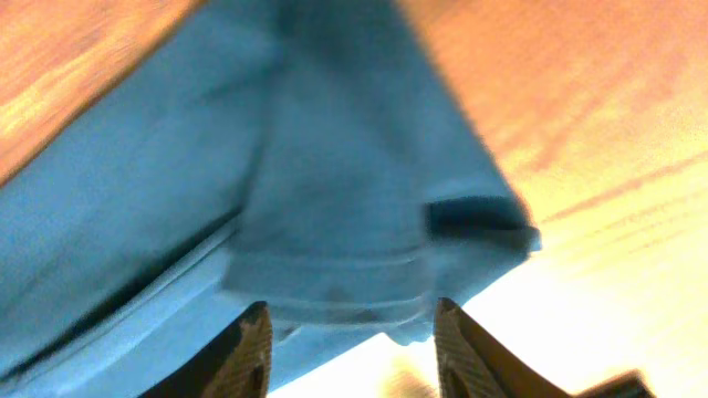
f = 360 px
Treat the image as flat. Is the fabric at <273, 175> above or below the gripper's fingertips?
above

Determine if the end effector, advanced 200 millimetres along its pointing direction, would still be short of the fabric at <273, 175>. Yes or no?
no

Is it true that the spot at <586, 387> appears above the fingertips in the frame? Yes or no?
no

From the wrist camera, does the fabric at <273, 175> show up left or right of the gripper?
left

